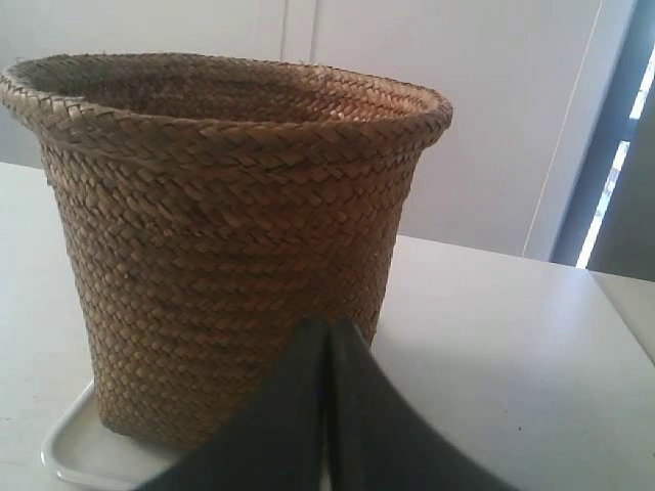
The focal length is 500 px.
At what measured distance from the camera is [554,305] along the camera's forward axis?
606 mm

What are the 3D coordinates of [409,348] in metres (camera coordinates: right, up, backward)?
(0.081, -0.122, -0.489)

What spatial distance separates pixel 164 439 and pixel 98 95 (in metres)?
0.245

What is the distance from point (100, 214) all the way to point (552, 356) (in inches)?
17.31

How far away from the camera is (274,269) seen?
266mm

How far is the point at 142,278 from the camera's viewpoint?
27.3cm

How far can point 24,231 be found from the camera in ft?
2.082

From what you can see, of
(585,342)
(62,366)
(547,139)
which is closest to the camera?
(62,366)

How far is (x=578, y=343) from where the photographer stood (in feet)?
1.751

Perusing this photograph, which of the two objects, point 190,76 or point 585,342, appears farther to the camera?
point 585,342

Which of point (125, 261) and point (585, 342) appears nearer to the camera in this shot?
point (125, 261)

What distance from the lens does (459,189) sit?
100.1cm

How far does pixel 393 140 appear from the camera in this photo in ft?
0.793

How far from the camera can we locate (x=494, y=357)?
491 millimetres

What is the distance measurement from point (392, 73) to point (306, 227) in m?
0.730

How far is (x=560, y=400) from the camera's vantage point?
44.3 centimetres

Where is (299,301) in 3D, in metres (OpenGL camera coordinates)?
(-0.015, -0.044, -0.281)

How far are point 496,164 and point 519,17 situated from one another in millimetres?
258

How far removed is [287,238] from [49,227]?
517 millimetres

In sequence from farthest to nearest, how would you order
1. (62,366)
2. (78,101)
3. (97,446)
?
(62,366) > (97,446) > (78,101)

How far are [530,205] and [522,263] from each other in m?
0.317

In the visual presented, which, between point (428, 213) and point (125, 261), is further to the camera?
point (428, 213)

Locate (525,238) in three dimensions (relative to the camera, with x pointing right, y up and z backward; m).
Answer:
(0.401, -0.032, -1.021)
